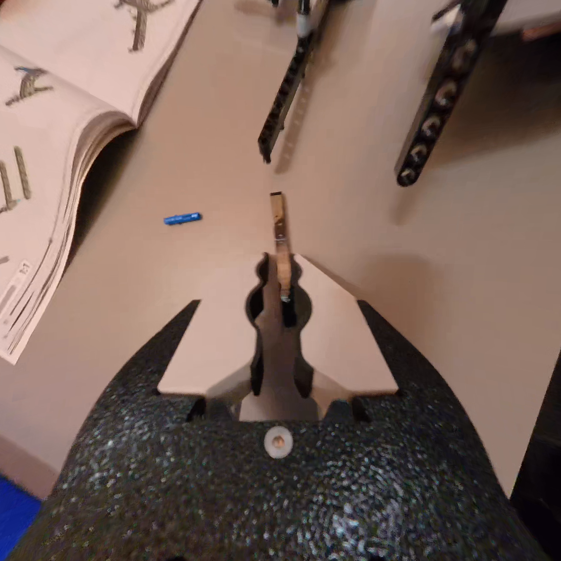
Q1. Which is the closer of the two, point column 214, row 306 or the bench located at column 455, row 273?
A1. point column 214, row 306

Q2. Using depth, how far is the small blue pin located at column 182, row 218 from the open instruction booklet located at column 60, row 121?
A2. 3.3 in

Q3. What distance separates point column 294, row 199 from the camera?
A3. 6.2 in

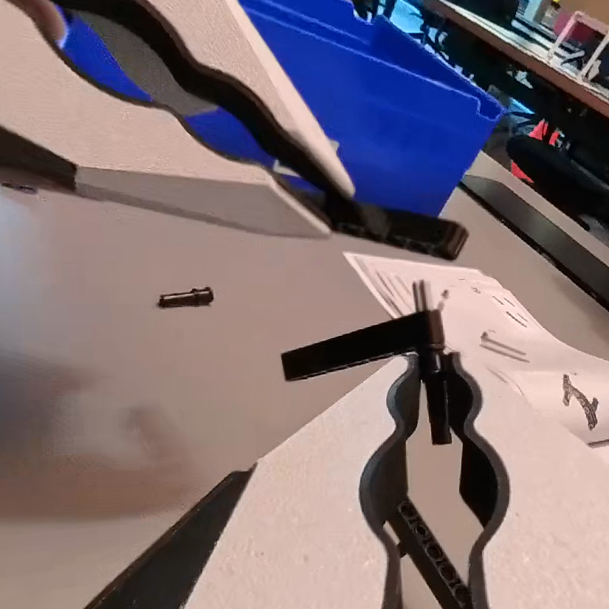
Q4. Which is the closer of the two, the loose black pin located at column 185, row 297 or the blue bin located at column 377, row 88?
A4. the loose black pin

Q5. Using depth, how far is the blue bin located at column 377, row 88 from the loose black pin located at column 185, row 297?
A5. 8.2 in

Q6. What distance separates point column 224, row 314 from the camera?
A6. 11.9 in

